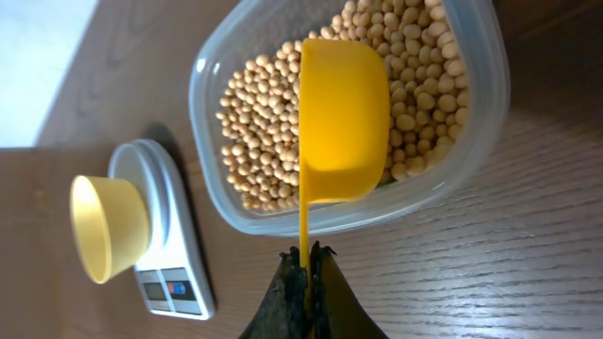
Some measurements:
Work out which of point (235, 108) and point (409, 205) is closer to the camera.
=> Of point (235, 108) and point (409, 205), the shallower in depth is point (409, 205).
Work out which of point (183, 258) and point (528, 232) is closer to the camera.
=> Of point (183, 258) and point (528, 232), the shallower in depth is point (528, 232).
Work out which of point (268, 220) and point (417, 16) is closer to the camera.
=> Of point (268, 220) and point (417, 16), the shallower in depth is point (417, 16).
